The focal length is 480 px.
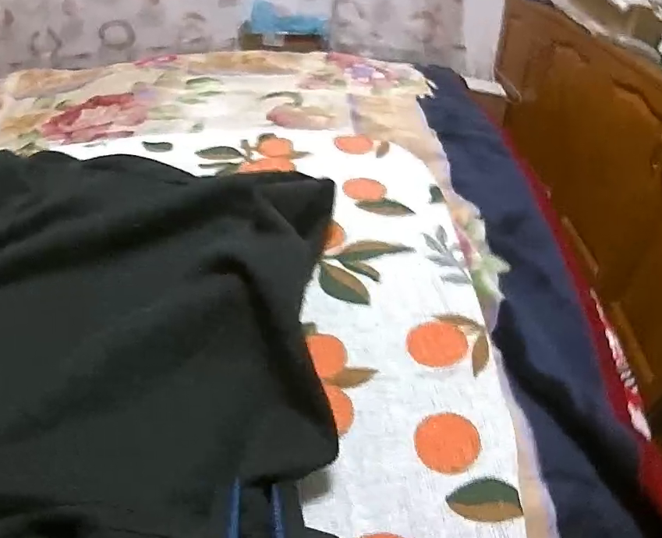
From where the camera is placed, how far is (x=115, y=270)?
168 millimetres

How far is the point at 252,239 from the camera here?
0.573 feet

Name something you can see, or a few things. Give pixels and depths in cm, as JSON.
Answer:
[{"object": "T-shirt", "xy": [31, 316], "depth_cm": 14.9}]

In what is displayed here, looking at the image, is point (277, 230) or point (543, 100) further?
point (543, 100)

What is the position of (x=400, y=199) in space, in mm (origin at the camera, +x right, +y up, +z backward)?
(34, 34, -231)

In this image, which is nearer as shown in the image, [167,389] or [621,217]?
[167,389]

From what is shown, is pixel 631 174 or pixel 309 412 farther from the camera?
pixel 631 174

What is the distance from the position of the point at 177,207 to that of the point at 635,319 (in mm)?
1289

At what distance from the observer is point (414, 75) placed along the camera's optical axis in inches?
47.27

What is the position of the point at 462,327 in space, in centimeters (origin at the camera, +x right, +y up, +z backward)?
(4.9, -2.0, -17.3)

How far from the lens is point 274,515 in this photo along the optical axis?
96mm

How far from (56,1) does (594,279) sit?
2.222m

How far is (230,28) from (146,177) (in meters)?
1.858

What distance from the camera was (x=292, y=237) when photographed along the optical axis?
0.595ft

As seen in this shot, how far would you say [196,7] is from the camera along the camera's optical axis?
5.557 ft

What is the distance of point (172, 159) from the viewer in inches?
9.80

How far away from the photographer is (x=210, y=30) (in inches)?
69.45

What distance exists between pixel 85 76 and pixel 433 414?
4.430 ft
